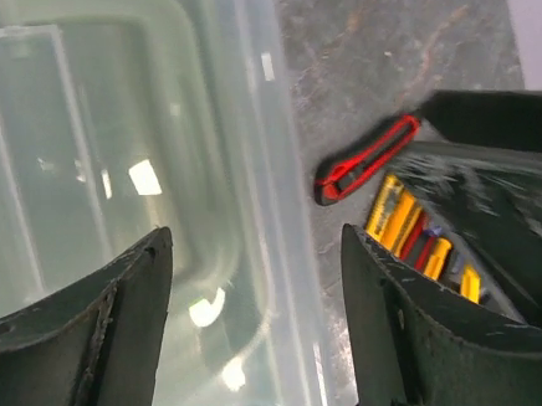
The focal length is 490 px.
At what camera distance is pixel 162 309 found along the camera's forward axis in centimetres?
13.4

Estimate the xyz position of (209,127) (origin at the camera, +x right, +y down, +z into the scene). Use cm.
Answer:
(-2.2, -2.7, 17.4)

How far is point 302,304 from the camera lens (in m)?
0.473

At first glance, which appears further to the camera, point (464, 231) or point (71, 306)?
point (464, 231)

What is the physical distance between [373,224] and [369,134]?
3.64 inches

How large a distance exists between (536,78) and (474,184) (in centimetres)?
60.8

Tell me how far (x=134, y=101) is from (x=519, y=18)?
0.635m

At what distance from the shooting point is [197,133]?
17.1 centimetres

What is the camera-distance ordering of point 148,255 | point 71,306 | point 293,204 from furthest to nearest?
point 293,204
point 148,255
point 71,306

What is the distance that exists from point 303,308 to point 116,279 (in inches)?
15.33

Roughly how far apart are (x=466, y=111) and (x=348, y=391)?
1.286 feet

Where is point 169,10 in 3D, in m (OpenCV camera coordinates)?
(-0.034, -0.065, 0.160)

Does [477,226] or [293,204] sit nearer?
[477,226]

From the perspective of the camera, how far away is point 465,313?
3.30 inches

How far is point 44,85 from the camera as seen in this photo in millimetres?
142

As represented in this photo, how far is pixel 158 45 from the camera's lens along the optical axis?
0.520 feet

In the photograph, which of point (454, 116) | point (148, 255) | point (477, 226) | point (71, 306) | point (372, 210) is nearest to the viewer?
point (71, 306)

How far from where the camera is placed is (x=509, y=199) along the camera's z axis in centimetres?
15.2

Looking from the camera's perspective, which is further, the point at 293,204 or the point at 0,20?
the point at 293,204

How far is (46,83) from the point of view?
0.466 feet

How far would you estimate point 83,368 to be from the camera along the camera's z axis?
0.251 feet

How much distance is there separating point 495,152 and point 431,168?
0.77 inches

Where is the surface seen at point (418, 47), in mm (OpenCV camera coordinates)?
(163, -172, 531)
